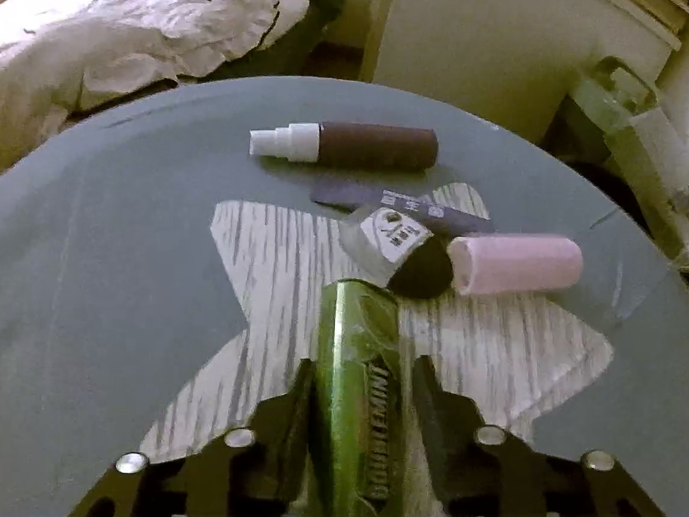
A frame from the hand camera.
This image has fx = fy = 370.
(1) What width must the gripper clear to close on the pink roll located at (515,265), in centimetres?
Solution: Somewhere near 2.7 cm.
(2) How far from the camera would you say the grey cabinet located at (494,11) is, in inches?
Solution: It's 18.5 in away.
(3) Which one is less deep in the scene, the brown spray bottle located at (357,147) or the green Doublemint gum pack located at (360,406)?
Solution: The green Doublemint gum pack is nearer the lens.
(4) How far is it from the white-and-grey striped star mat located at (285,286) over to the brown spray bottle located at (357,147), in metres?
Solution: The distance is about 0.091 m.
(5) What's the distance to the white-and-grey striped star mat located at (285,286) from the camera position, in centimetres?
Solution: Close to 14.8 cm.
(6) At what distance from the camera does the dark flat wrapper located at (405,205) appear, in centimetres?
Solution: Approximately 18.2 cm.
